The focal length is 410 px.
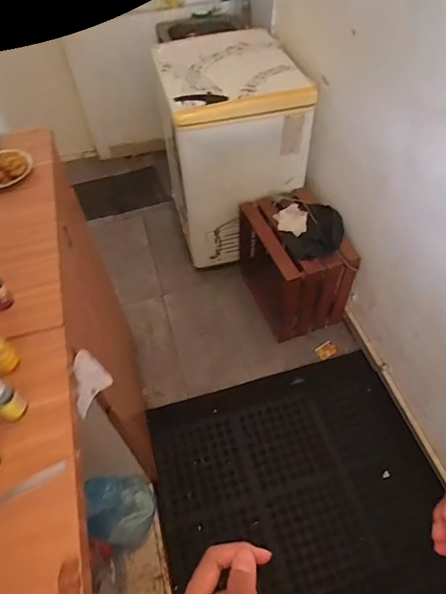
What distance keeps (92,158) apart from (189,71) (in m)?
1.262

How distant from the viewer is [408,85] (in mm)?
1102

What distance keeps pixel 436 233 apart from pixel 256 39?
3.863 feet

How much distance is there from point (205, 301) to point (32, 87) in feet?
5.592

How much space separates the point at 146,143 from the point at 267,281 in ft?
4.084

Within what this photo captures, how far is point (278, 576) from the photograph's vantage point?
4.056ft

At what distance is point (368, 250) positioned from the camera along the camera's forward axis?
1465 millimetres

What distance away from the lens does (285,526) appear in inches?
52.50

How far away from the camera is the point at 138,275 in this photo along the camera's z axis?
1948 mm

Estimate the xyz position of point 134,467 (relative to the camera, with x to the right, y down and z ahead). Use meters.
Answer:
(-0.274, 0.525, 1.268)

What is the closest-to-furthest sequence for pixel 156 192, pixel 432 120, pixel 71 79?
1. pixel 432 120
2. pixel 71 79
3. pixel 156 192

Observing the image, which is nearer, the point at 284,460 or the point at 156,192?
the point at 284,460

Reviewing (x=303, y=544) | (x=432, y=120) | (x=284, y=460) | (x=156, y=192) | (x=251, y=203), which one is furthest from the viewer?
(x=156, y=192)

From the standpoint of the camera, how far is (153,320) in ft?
6.033

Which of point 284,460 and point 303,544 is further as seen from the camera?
point 284,460

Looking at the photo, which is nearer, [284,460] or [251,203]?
[284,460]

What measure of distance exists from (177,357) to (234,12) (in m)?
1.888

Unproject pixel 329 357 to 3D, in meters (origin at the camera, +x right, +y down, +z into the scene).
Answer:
(0.441, 0.252, 1.700)

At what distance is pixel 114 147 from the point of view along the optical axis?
8.270 ft

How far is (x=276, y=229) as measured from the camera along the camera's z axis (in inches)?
63.12

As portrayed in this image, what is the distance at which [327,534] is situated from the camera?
131.5 cm

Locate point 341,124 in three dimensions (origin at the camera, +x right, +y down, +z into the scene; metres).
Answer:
(0.417, -0.610, 1.446)

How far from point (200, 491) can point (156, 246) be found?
3.980ft
